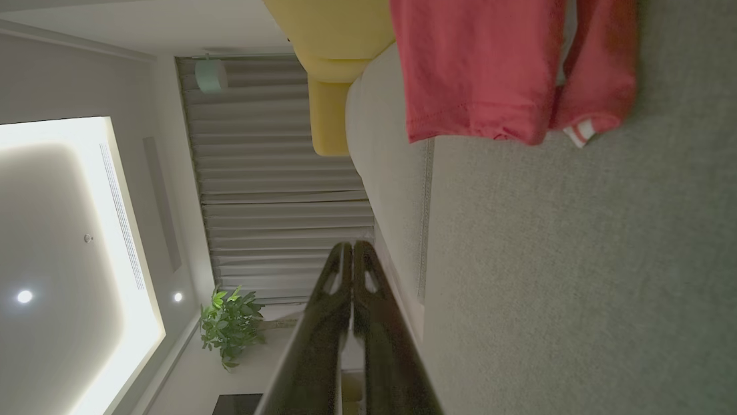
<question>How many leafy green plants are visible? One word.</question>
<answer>One</answer>
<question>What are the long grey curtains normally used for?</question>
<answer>They are used to cover a window and block light.</answer>
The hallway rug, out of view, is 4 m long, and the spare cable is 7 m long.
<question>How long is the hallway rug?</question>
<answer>4 m long</answer>
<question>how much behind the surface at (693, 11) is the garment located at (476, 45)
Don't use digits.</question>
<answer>Three inches</answer>
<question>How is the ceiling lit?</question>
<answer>It has a bright glowing recessed border and small round spotlights.</answer>
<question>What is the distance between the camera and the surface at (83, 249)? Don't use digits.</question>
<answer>Ninety-four inches</answer>
